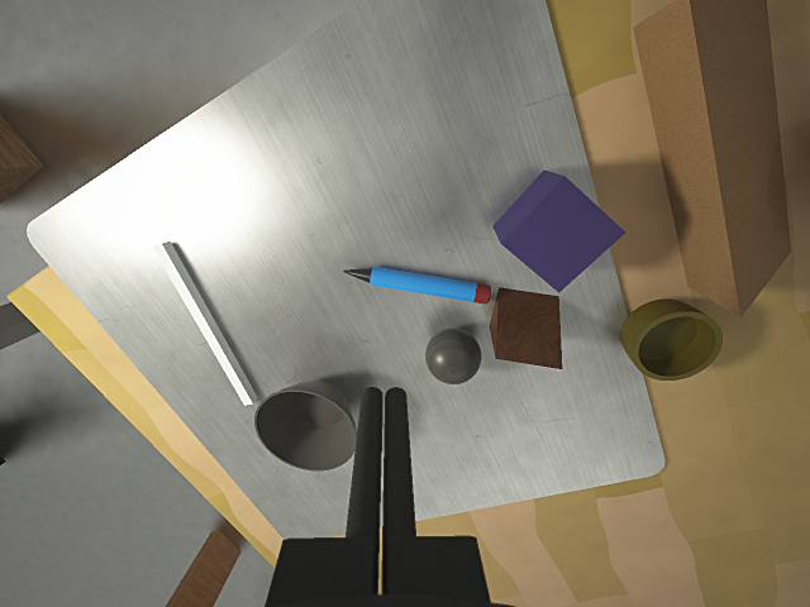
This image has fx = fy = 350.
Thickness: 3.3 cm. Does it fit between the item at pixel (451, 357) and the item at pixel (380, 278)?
No
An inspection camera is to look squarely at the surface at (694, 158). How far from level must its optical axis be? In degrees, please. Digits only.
0
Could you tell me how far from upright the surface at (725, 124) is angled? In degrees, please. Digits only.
50
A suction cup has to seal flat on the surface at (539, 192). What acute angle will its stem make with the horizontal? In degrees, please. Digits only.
1
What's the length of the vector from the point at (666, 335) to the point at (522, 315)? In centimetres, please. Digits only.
10.2
